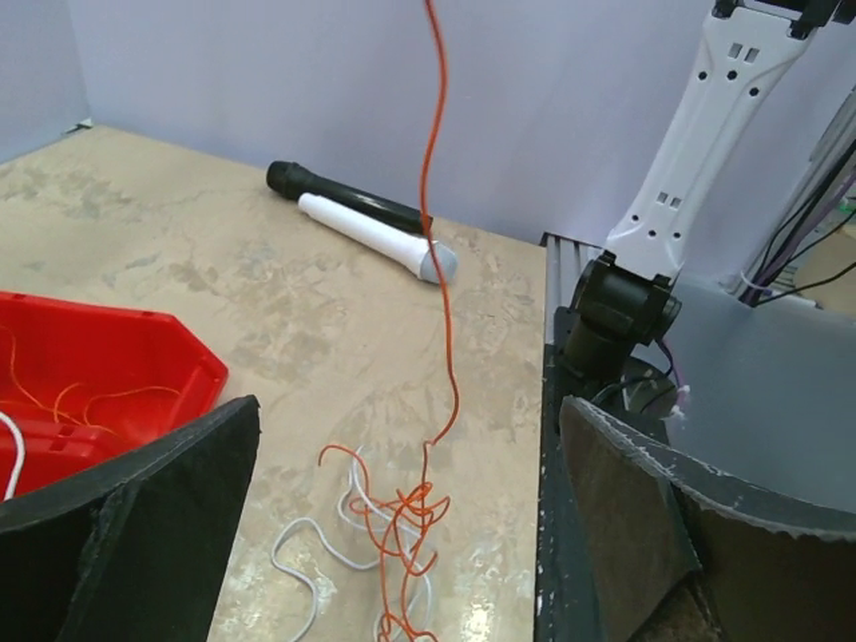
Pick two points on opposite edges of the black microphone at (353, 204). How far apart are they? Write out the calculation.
Physical size ≈ 22.3 cm
Edges: (268, 172), (423, 231)
Size in pixels = √((423 - 268)² + (231 - 172)²) = 166 px
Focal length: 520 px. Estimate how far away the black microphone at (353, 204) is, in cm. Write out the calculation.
Depth = focal length · physical size / size in pixels = 520 · 22.3 / 166 = 69.9 cm
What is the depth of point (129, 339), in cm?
38.8
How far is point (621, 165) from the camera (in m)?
0.706
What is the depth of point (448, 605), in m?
0.344
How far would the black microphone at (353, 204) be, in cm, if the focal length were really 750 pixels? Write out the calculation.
Depth = focal length · physical size / size in pixels = 750 · 22.3 / 166 = 100.8 cm
